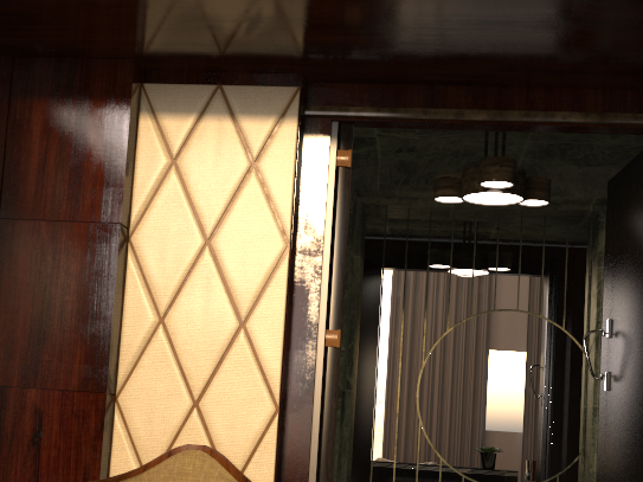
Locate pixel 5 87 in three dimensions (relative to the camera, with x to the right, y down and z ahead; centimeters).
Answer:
(-117, -57, 388)

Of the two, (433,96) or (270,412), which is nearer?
(270,412)

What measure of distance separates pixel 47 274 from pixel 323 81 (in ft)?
4.09

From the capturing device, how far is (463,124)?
156 inches

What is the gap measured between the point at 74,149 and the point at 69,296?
21.2 inches

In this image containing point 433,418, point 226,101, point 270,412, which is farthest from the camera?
point 433,418

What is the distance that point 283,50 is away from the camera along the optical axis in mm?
3696

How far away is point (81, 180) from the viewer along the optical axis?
149 inches

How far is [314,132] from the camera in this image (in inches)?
157

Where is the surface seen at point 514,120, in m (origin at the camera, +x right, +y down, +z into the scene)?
(0.70, -0.44, 3.90)

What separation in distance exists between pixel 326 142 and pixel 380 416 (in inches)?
80.5

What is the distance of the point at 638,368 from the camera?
3.95 m

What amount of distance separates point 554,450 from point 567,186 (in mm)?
1352

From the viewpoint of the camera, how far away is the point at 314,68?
386 cm

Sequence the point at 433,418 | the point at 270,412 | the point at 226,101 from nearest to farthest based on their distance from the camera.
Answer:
the point at 270,412, the point at 226,101, the point at 433,418

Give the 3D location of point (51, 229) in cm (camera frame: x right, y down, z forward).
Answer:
(-97, -4, 376)

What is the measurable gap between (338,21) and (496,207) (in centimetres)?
230

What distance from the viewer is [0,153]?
3.83 meters

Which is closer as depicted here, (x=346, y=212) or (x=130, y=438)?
(x=130, y=438)

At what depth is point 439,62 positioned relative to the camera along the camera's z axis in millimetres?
3730

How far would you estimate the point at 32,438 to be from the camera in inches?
143

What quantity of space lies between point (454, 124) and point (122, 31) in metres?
1.25

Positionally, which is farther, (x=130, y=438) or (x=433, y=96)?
(x=433, y=96)
